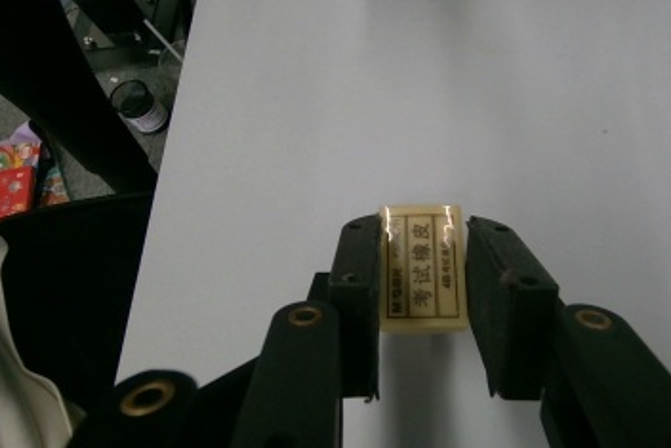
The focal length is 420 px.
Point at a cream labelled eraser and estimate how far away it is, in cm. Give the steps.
Pixel: (424, 294)
Edges: (424, 206), (424, 330)
Span in pixels = 330 - 206 = 124 px
True span ~ 2.6 cm
Depth = focal length * true span / span in pixels = 420 * 2.6 / 124 = 8.8 cm
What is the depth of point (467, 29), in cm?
16.5
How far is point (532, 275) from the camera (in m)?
0.07
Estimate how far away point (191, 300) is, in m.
0.14
